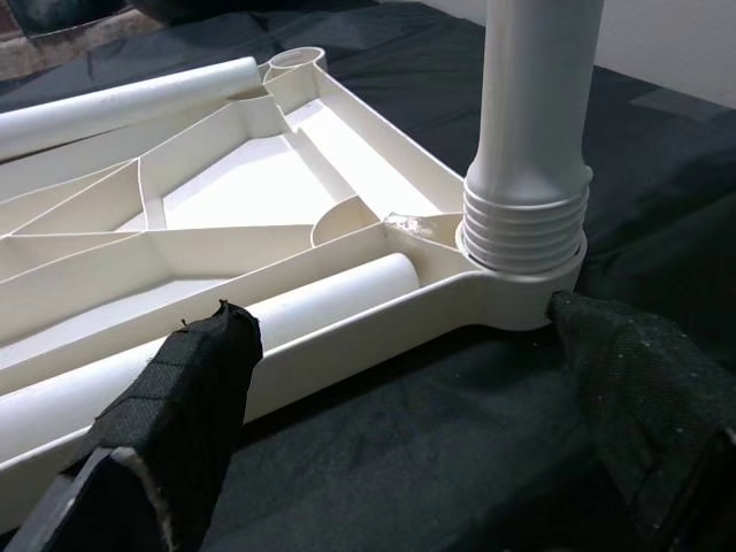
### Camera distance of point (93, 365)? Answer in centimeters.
Maybe 19 cm.

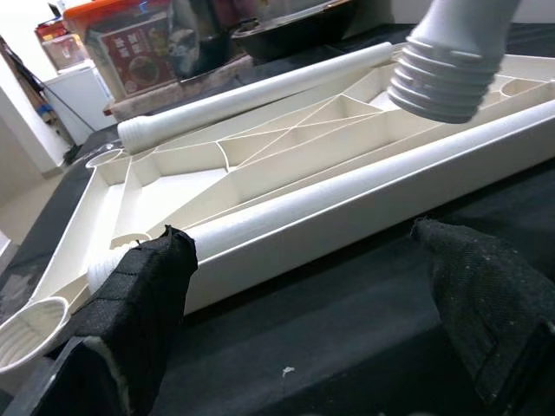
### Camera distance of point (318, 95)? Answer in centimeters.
Maybe 49 cm.

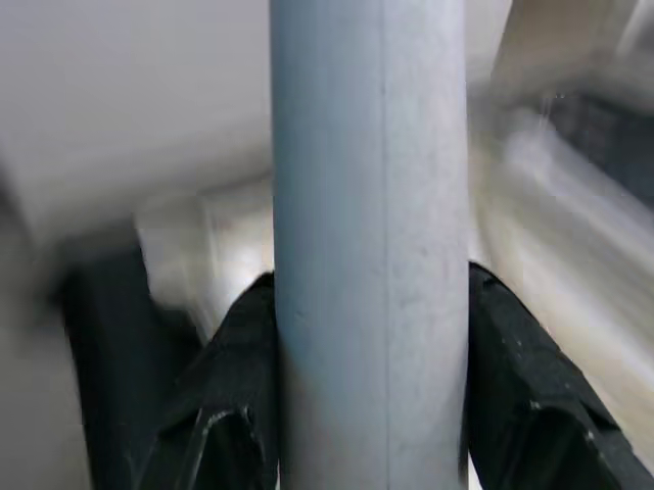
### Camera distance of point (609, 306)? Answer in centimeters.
Maybe 28 cm.

